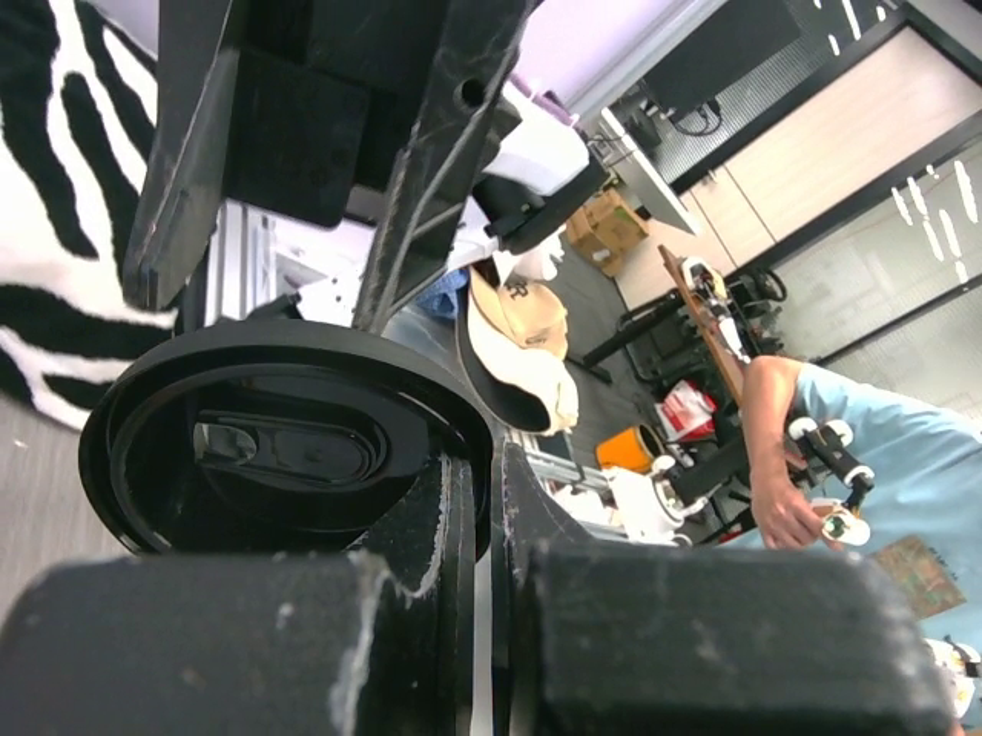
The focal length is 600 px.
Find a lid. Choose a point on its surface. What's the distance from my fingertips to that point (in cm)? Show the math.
Where the fingertips would meet: at (479, 445), depth ≈ 14.9 cm
Lid: at (264, 436), depth ≈ 14.2 cm
Forward = object depth − fingertip depth = 14.2 − 14.9 = -0.7 cm
Right of the fingertips ≈ -5.0 cm
Down from the fingertips ≈ -0.3 cm
Straight-line distance = √(forward² + right² + down²) = √((-0.7)² + (-5.0)² + (-0.3)²) = 5.1 cm
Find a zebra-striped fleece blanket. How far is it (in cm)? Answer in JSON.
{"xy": [77, 85], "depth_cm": 48.7}
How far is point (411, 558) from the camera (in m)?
0.073
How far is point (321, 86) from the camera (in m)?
0.184
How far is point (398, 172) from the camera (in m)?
0.162
